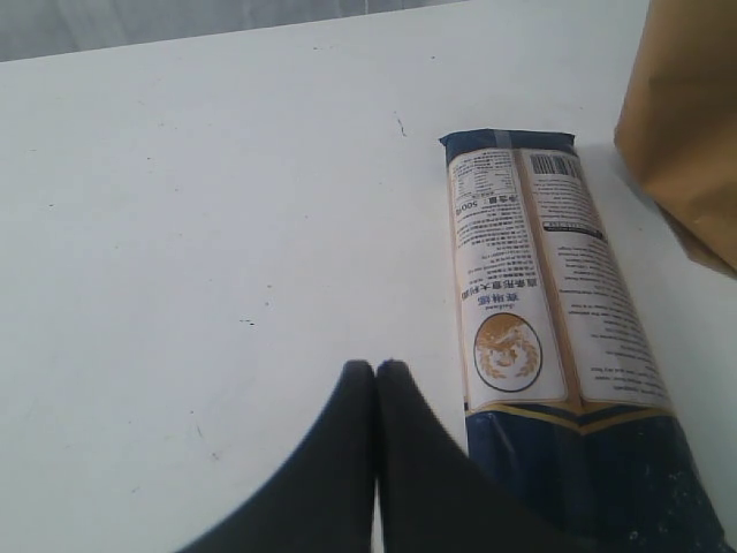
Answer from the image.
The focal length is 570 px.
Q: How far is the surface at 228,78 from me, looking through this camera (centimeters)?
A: 56.7
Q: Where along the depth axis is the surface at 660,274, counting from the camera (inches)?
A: 12.9
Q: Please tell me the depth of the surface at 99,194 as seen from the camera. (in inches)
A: 17.0
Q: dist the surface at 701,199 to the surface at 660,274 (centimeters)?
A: 4.7
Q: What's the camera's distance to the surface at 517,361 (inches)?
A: 10.2
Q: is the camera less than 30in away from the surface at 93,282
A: yes
